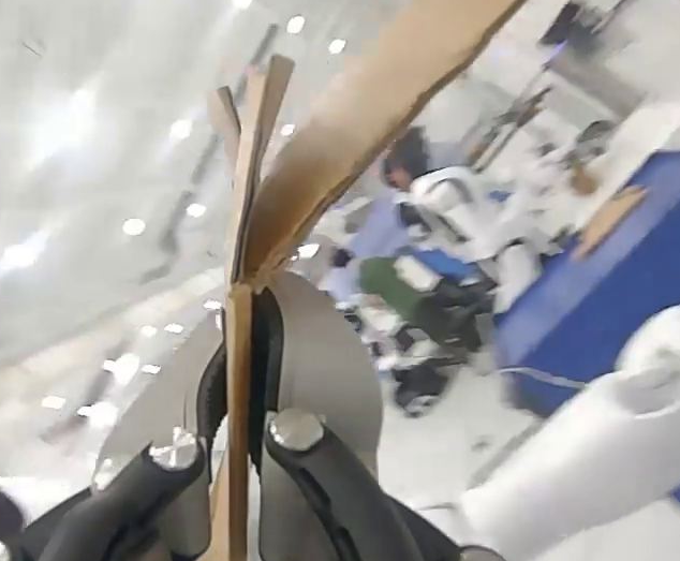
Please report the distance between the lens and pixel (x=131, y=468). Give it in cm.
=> Around 7.8 cm
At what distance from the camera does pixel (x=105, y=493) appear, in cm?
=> Around 7.3 cm
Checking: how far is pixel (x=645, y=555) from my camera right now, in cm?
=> Around 165.7 cm
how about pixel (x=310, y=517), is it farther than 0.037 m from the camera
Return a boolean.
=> True
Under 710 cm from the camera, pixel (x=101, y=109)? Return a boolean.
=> True
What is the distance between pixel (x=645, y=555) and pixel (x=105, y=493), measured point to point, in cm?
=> Around 199.5 cm
